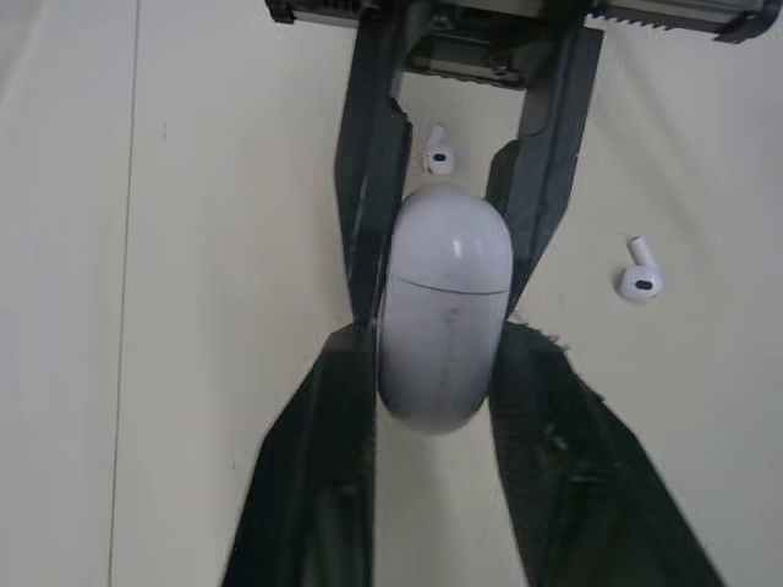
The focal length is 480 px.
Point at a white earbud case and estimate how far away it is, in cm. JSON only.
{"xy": [445, 313], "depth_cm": 7.6}
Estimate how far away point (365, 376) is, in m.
0.07
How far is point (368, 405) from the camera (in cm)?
6.9
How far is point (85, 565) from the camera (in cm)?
21.2
